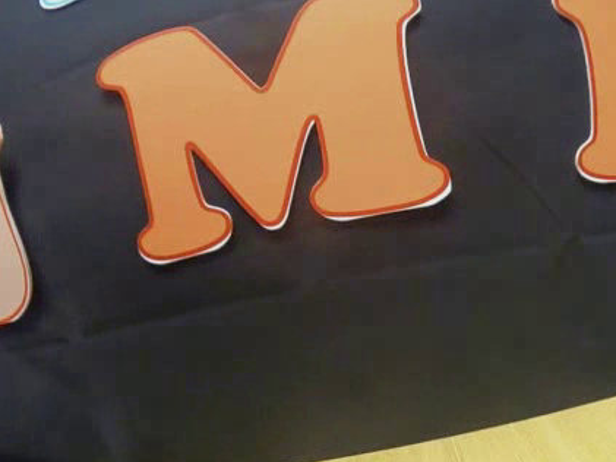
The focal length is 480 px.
Query: Estimate the camera's range to the point at 464,372. Answer in m. Digits only.
Result: 0.562
Query: Estimate the real-world distance between the point at 174,266 and the point at 145,342. Answer in m. Digits only.
Result: 0.130
Query: please estimate depth for the point at 439,51
Answer in m. Digits only.
Result: 0.468
Query: How far away from the viewer does the point at 329,34 sit in m? Digits only.
Result: 0.469
Query: Report the depth value at the point at 384,192. Answer in m. Digits only.
Result: 0.509
